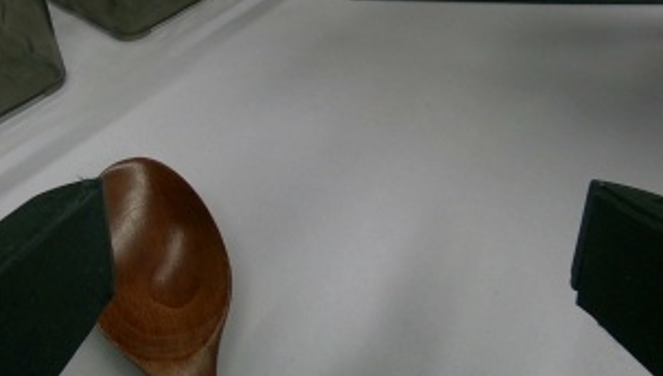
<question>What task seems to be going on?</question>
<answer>Possibly picking up a wooden spoon</answer>
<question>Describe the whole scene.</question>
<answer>Two dark gripper fingers reach in from the left and right over a plain, pale surface. A glossy brown wooden spoon lies at the lower left, partly behind the left finger. Dark greenish-grey shapes with rounded corners are partly visible at the upper left.</answer>
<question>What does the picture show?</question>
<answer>A brown wooden spoon lies on a pale surface, partly hidden by one of the gripper's dark fingers.</answer>
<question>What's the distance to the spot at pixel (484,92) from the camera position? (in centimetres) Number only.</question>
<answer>23.3</answer>
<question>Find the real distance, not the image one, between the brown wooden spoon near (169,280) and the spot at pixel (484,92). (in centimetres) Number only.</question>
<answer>17.1</answer>
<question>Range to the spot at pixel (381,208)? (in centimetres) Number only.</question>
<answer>18.0</answer>
